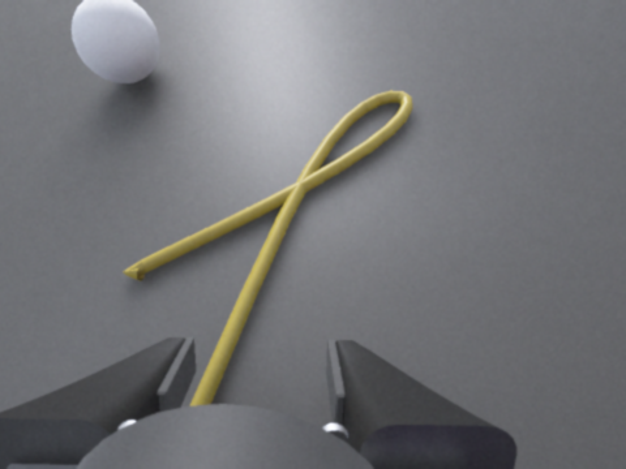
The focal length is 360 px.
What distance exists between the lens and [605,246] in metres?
0.145

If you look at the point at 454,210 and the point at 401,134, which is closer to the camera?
the point at 454,210

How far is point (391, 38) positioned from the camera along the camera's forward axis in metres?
0.251

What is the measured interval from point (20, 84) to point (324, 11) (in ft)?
0.836

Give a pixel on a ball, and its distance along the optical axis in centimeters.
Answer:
(115, 39), 22.3 centimeters

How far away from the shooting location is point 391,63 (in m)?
0.234

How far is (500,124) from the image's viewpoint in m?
0.190

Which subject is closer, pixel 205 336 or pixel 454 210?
pixel 205 336

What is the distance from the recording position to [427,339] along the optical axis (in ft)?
0.433

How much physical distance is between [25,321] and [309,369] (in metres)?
0.130

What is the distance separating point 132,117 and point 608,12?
30.9 centimetres

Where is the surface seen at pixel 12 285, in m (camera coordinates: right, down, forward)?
(-0.145, 0.025, 0.167)

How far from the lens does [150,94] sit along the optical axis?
0.823ft

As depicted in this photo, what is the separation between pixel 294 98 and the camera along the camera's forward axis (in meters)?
0.226

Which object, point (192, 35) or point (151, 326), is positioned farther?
point (192, 35)

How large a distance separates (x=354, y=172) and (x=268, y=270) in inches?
2.67

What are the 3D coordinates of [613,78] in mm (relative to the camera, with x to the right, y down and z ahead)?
(157, -82, 200)

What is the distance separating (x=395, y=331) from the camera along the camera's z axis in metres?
0.135
